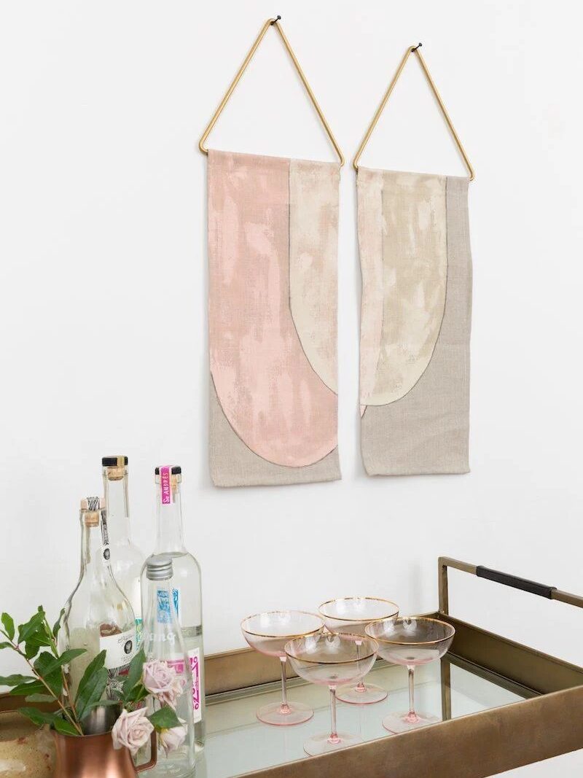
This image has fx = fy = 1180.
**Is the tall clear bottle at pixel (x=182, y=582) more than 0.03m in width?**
Yes

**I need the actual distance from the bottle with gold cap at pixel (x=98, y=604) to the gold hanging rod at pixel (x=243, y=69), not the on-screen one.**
0.73m

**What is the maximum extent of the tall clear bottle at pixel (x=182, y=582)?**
0.33m

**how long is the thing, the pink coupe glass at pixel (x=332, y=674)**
0.13m

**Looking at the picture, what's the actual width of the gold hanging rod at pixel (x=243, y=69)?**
0.21m

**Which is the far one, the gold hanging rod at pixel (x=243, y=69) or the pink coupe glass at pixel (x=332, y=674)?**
The gold hanging rod

